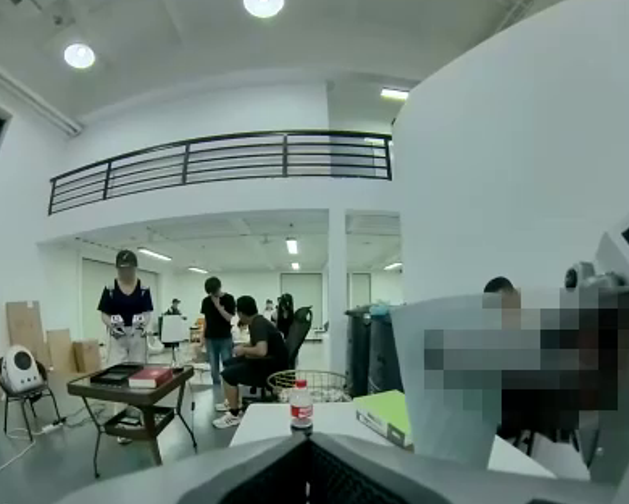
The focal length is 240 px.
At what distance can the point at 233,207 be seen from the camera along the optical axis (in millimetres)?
3272

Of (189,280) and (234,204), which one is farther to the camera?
(189,280)

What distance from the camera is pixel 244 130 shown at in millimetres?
3810

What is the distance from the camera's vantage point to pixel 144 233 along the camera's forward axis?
414.5cm

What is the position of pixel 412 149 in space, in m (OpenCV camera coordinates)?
(1.202, -1.313, 2.979)

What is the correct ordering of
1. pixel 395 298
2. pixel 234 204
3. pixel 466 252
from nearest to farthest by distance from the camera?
pixel 466 252 → pixel 234 204 → pixel 395 298

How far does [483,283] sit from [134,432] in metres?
2.61

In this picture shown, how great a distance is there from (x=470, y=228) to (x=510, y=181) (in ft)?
1.70

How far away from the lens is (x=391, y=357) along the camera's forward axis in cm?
147.1

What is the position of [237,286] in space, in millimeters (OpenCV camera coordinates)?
(-2353, 1012, 7226)

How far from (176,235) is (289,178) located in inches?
100.52

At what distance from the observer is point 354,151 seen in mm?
3733

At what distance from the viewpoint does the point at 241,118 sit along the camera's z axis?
387.3cm

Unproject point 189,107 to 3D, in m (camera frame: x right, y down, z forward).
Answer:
(-2.136, -2.669, 3.941)

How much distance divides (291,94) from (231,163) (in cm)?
167.7

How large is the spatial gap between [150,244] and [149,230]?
112.6 cm

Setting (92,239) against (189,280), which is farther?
(189,280)

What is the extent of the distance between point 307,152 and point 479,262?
2.82 meters

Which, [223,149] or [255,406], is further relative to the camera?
[223,149]

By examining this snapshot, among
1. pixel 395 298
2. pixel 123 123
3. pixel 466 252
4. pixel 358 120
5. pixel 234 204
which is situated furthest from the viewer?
pixel 395 298

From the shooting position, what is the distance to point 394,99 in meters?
5.26

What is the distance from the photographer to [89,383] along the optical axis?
95.6cm

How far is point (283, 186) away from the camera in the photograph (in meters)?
3.36
